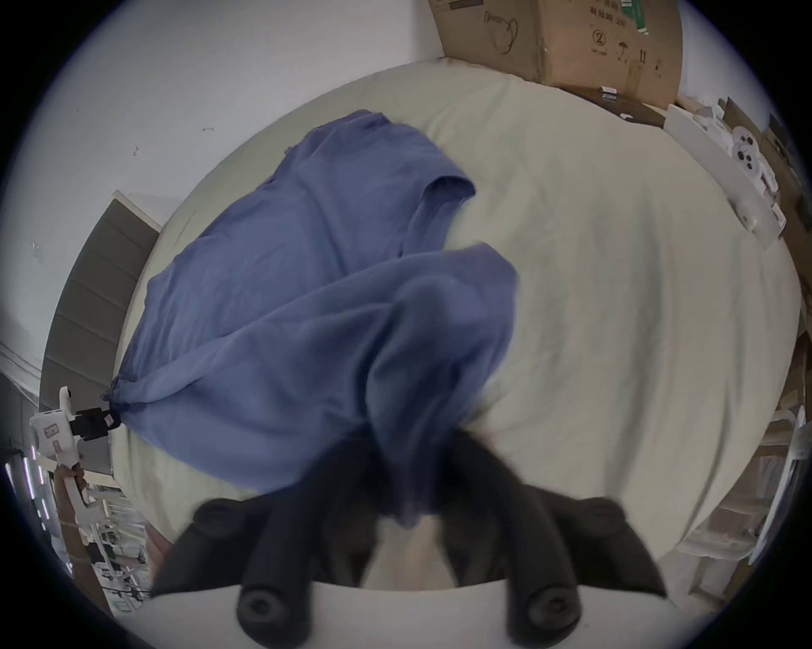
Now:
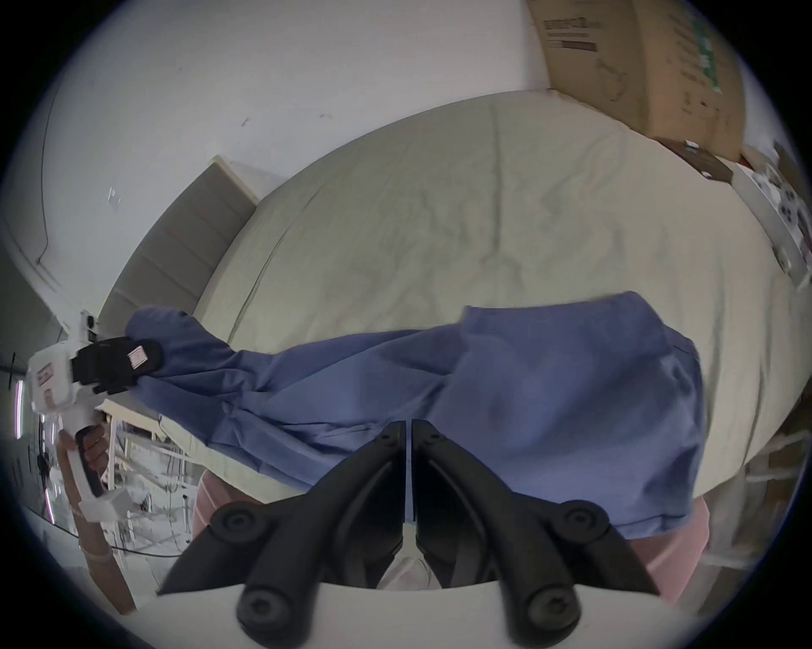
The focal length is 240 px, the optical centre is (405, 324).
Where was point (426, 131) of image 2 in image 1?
[291, 127]
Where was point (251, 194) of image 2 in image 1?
[153, 223]
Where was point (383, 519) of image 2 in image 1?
on the gripper
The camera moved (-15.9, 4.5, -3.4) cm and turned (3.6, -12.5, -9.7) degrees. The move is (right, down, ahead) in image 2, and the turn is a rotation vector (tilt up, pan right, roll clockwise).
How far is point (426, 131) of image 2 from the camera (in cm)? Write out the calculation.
In image 1: (291, 127)
Lens distortion: too large to triangulate
Depth ≈ 53.0 cm
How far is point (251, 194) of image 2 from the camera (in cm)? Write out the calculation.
In image 1: (153, 223)
Lens distortion: too large to triangulate
Depth ≈ 97.6 cm
